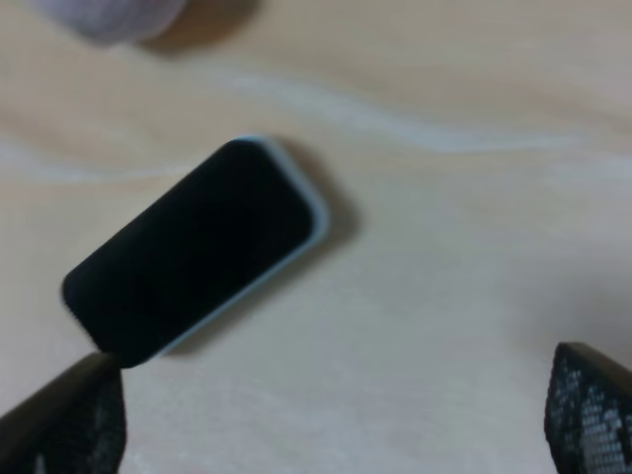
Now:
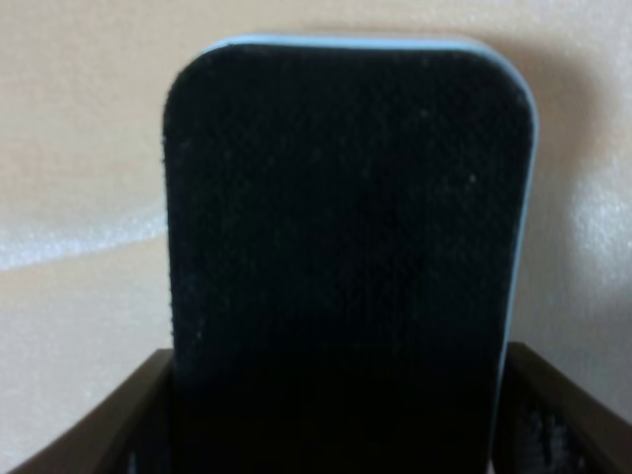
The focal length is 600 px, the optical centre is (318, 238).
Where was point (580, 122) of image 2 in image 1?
[323, 160]
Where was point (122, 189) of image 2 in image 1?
[138, 152]
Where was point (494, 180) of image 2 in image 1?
[269, 167]
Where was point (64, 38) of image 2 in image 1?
[130, 87]
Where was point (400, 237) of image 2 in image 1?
[234, 182]
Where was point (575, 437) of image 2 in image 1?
on the gripper
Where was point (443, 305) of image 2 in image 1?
[246, 211]
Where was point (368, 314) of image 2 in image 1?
[218, 210]
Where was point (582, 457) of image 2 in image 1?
on the gripper
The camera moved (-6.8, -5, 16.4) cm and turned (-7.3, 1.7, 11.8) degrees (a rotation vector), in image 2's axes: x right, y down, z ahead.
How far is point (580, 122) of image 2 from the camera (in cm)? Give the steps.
Match in image 1: (323, 160)
Lens distortion: small
With the camera's turn undone = (323, 160) rotated by (7.3, -1.7, -11.8) degrees = (281, 83)
Parallax in x = 281 - 580 = -299 px
Pixels from centre = 281 - 318 = -37 px
Depth = (focal length × move right - pixels from centre × move ahead) / parallax = (600 × (-6.8) - (-37) × 16.4) / (-299) = (-4080 - (-606.8)) / (-299) = -3473.2 / (-299) = 11.6 cm
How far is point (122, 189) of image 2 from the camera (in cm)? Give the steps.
Match in image 1: (138, 152)
Lens distortion: small
With the camera's turn undone = (138, 152) rotated by (7.3, -1.7, -11.8) degrees = (92, 114)
Parallax in y = 114 - 189 = -75 px
Pixels from centre = 114 - 238 = -124 px
Depth = (focal length × move down - pixels from centre × move ahead) / parallax = (600 × (-5) - (-124) × 16.4) / (-75) = (-3000 - (-2033.6)) / (-75) = -966.4 / (-75) = 12.9 cm
